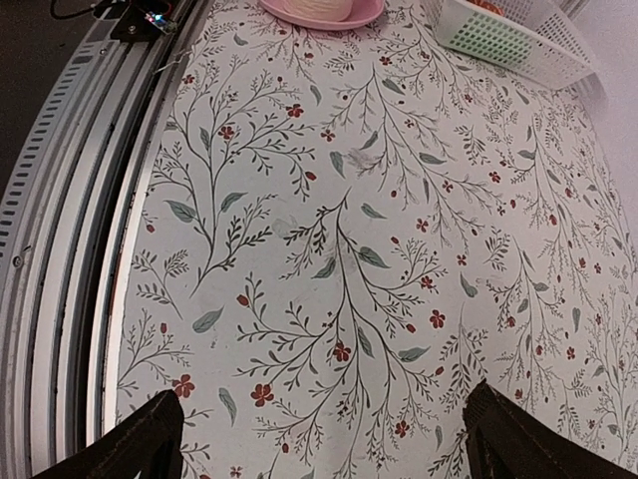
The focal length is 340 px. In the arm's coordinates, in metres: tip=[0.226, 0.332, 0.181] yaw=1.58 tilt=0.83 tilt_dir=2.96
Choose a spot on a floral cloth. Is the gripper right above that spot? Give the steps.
Floral cloth: at (382, 229)
Going straight down, the gripper lands at: (280, 380)
Offset right in the picture ~ 0.094 m
Offset up in the picture ~ 0.135 m
Picture right, in the arm's axes = (cos(yaw), sin(yaw)) = (cos(1.58), sin(1.58)) = (-0.009, 1.000)
Picture up, in the arm's axes = (-sin(yaw), cos(yaw)) = (-1.000, -0.009)
Move = offset right * picture right + offset up * picture up = 0.094 * (-0.009, 1.000) + 0.135 * (-1.000, -0.009) = (-0.136, 0.093) m
Goal = tip + move = (0.226, 0.332) + (-0.136, 0.093) = (0.090, 0.425) m
Length of the move = sqrt((-0.136)**2 + 0.093**2) = 0.165 m
Lined up (within 0.02 m)? 0.165 >= 0.02, so no
